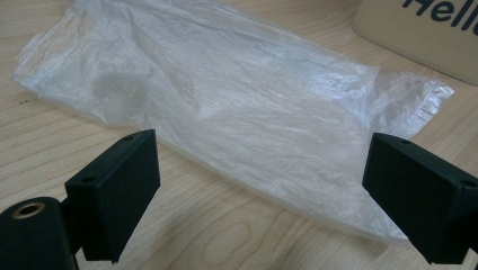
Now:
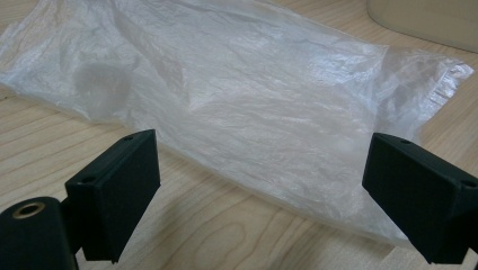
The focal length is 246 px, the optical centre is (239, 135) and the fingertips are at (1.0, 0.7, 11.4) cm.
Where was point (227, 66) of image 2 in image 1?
[234, 80]
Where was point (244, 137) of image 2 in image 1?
[250, 144]
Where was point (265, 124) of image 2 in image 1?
[269, 133]
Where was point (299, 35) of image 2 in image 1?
[299, 55]
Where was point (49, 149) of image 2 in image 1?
[67, 149]
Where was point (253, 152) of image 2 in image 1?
[258, 157]
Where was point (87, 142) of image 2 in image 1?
[103, 144]
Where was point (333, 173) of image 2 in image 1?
[331, 178]
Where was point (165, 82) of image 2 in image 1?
[177, 92]
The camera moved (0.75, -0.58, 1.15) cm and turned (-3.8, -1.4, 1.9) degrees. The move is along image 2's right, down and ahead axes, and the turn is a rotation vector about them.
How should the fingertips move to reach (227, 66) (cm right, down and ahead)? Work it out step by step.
Same point in image 1: (234, 80)
Lens distortion: small
With the camera's turn undone = (234, 80) rotated by (3.8, 1.4, -1.9) degrees = (238, 63)
Parallax in x = 238 − 227 = 11 px
Pixels from centre = 238 − 239 = -1 px
Depth = (focal length × move right − pixels from centre × move ahead) / parallax = (246 × 0.75 − (-1) × 1.15) / 11 = (184.5 − (-1.15)) / 11 = 185.65 / 11 = 16.9 cm
Right of the camera = (x − centre x) × depth / focal length = (227 − 239) × 16.9 / 246 = -0.8 cm
Down from the camera = (y − centre y) × depth / focal length = (66 − 135) × 16.9 / 246 = -4.7 cm
From the fingertips = (right, down, depth) − fingertips = (-0.8, -4.7, 16.9) − (1.0, 0.7, 11.4) = (-1.8, -5.4, 5.5) cm
Between the fingers? no
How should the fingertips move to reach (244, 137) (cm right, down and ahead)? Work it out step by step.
Same point in image 1: (250, 144)
Lens distortion: small
With the camera's turn undone = (250, 144) rotated by (3.8, 1.4, -1.9) degrees = (256, 127)
Parallax in x = 256 − 244 = 12 px
Pixels from centre = 256 − 239 = 17 px
Depth = (focal length × move right − pixels from centre × move ahead) / parallax = (246 × 0.75 − 17 × 1.15) / 12 = (184.5 − 19.55) / 12 = 164.95 / 12 = 13.7 cm
Right of the camera = (x − centre x) × depth / focal length = (244 − 239) × 13.7 / 246 = 0.3 cm
Down from the camera = (y − centre y) × depth / focal length = (137 − 135) × 13.7 / 246 = 0.1 cm
From the fingertips = (right, down, depth) − fingertips = (0.3, 0.1, 13.7) − (1.0, 0.7, 11.4) = (-0.7, -0.6, 2.3) cm
Between the fingers? no
